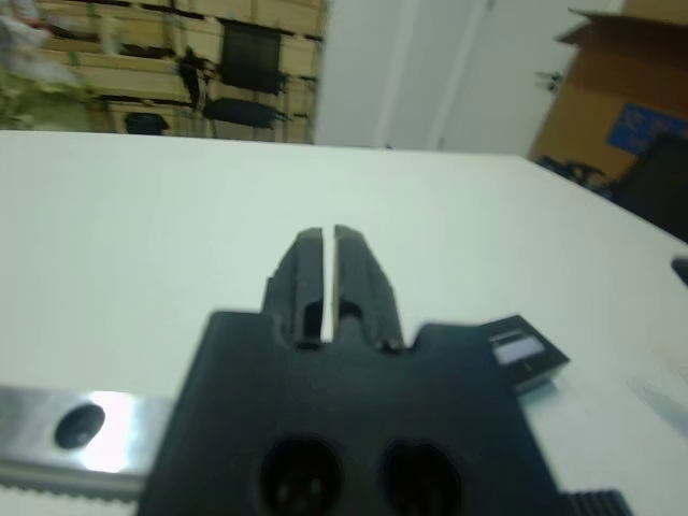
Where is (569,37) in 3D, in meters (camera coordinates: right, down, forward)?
(1.394, -1.273, 1.766)

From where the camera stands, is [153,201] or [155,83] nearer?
[153,201]

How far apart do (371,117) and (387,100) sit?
183 mm

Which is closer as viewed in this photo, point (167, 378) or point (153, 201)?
point (167, 378)

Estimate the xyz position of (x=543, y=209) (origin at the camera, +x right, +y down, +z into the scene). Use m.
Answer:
(0.468, -0.108, 0.680)

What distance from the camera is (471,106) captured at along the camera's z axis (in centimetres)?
251.9

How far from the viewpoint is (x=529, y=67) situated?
205.3cm

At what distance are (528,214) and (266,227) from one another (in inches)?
20.99

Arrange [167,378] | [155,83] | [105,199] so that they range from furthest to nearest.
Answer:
[155,83]
[105,199]
[167,378]

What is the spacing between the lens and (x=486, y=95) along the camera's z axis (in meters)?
2.384

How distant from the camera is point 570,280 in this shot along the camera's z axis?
0.429 meters

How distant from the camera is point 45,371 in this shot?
0.202m

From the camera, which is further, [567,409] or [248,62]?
[248,62]

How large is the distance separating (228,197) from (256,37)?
213.9 cm

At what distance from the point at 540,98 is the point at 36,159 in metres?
2.514

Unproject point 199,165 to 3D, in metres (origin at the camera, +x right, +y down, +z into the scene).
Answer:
(-0.224, -0.168, 0.565)

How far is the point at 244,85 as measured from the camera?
7.143 feet

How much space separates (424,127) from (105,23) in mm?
2459

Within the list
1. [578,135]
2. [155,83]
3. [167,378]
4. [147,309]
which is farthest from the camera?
[155,83]

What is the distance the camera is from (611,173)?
1.607 m

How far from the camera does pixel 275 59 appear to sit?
215.1cm

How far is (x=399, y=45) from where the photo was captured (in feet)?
8.060

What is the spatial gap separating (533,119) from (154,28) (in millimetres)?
2581
